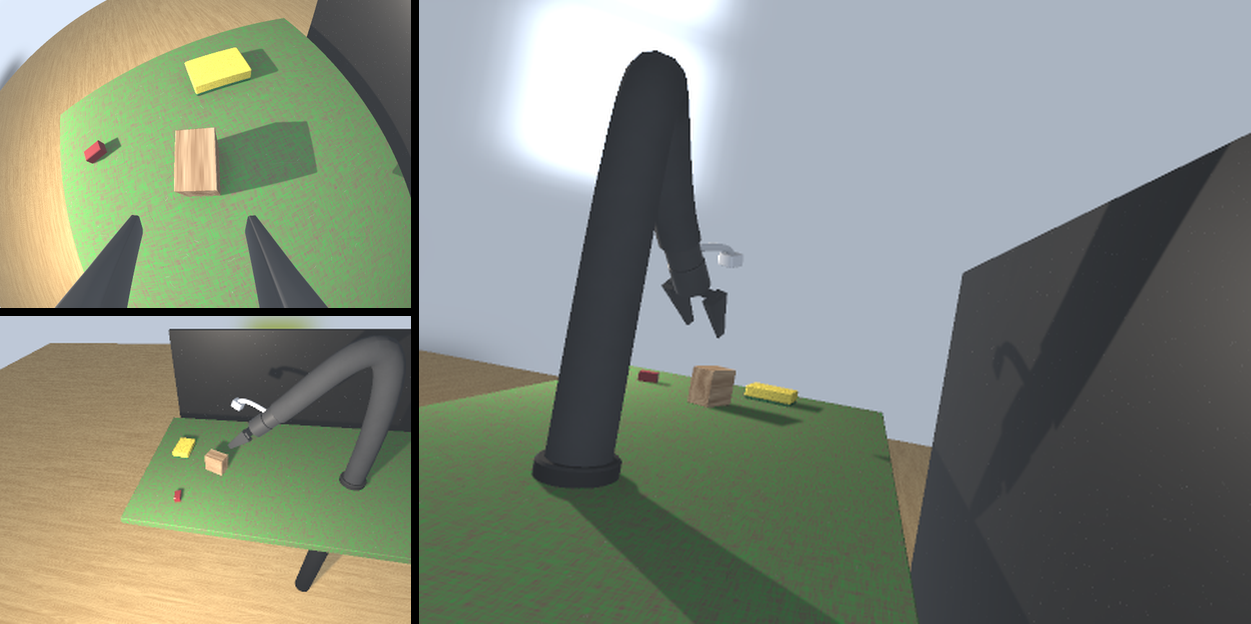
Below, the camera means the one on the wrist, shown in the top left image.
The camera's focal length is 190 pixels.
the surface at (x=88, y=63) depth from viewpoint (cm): 184.6
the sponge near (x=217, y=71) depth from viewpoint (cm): 31.0
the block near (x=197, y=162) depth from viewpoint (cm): 21.8
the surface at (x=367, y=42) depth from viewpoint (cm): 28.5
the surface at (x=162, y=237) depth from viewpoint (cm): 26.6
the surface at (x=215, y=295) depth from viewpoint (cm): 22.7
